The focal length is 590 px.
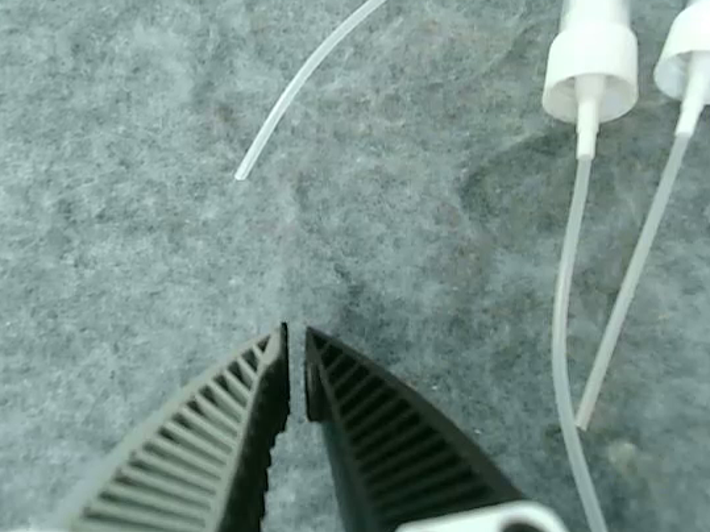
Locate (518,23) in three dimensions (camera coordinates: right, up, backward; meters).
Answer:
(0.048, 0.071, -0.176)

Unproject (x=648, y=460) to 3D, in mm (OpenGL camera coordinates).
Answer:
(73, -48, -147)

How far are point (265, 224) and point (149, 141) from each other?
4.3 centimetres

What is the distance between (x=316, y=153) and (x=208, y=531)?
0.113 m

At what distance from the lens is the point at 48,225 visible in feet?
0.553

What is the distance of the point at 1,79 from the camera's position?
18.0 cm

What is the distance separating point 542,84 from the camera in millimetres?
172

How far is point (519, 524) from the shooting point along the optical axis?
7.6 cm

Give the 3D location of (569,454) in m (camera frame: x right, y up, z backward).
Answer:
(0.054, -0.047, -0.148)

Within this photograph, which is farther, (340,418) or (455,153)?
(455,153)

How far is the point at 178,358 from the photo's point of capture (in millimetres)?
159

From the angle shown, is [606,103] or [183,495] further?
[606,103]

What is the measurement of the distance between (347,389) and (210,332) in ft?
0.198

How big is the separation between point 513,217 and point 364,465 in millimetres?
93

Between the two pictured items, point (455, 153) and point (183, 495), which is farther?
point (455, 153)

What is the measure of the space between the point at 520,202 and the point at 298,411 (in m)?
0.083

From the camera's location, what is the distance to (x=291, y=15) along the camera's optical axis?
0.590ft

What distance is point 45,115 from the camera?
176 millimetres

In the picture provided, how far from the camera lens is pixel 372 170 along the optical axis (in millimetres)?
168

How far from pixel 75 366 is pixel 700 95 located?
0.587 feet

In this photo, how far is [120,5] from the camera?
183mm
